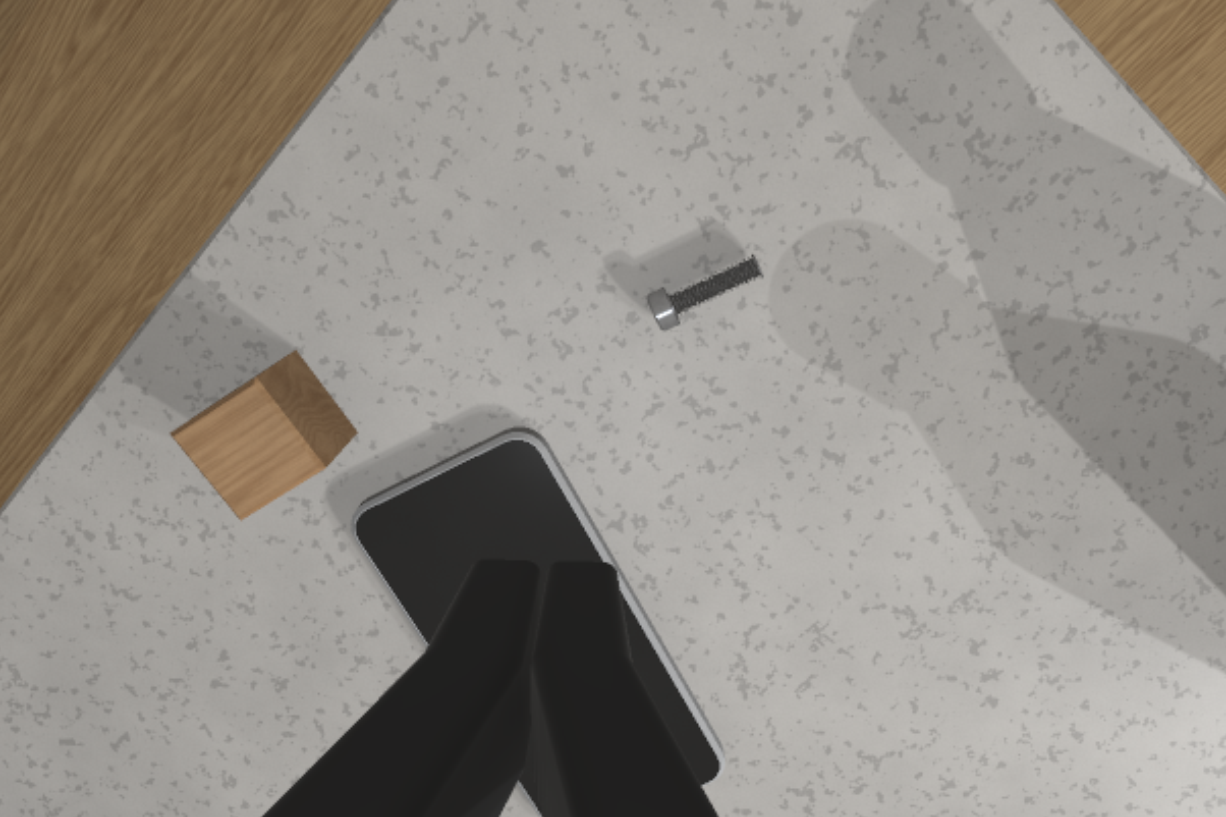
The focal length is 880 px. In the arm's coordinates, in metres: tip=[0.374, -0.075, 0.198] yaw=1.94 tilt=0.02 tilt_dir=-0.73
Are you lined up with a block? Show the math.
Block: pixel (265, 434)
Going straight down, the gripper lands at: (601, 326)
Gap right in the picture ~ -0.096 m
Gap up in the picture ~ -0.026 m
Picture right, in the arm's axes = (cos(yaw), sin(yaw)) = (cos(1.94), sin(1.94)) = (-0.361, 0.933)
Picture up, in the arm's axes = (-sin(yaw), cos(yaw)) = (-0.933, -0.361)
Move = gap right * picture right + gap up * picture up = -0.096 * (-0.361, 0.933) + (-0.026) * (-0.933, -0.361) = (0.059, -0.080) m
Goal = tip + move = (0.374, -0.075) + (0.059, -0.080) = (0.433, -0.155) m
Length of the move = sqrt(0.059**2 + (-0.080)**2) = 0.099 m
Lined up (within 0.02 m)? 0.099 >= 0.02, so no
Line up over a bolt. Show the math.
Bolt: pixel (699, 292)
Going straight down, the gripper lands at: (601, 326)
Gap right in the picture ~ 0.029 m
Gap up in the picture ~ 0.014 m
Picture right, in the arm's axes = (cos(yaw), sin(yaw)) = (cos(1.94), sin(1.94)) = (-0.361, 0.933)
Picture up, in the arm's axes = (-sin(yaw), cos(yaw)) = (-0.933, -0.361)
Move = gap right * picture right + gap up * picture up = 0.029 * (-0.361, 0.933) + 0.014 * (-0.933, -0.361) = (-0.024, 0.022) m
Goal = tip + move = (0.374, -0.075) + (-0.024, 0.022) = (0.350, -0.053) m
Length of the move = sqrt((-0.024)**2 + 0.022**2) = 0.033 m
Lined up before the move (within 0.02 m)? 0.033 >= 0.02, so no
